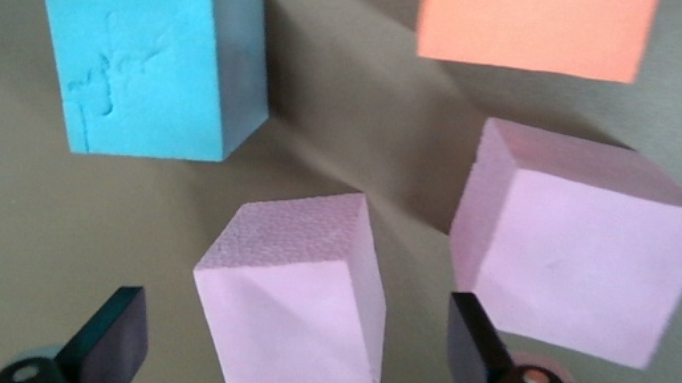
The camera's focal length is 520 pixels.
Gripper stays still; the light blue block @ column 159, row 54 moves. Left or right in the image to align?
Right
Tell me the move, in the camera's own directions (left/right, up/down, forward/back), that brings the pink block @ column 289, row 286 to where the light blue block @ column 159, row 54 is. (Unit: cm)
Left: 4.2 cm, up: 8.1 cm, back: 1.5 cm
